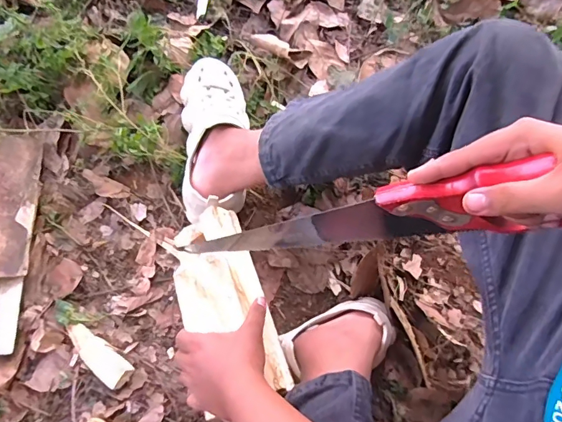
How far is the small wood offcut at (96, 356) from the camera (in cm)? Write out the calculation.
Endpoints: (67, 326), (127, 381)
True size ~ 11.9 cm
Size in the image = sqrt((127 - 67)**2 + (381 - 326)**2) = 81 px
Focal length ~ 440 px
Distance = focal length * true size / size in the image = 440 * 11.9 / 81 = 64.6 cm
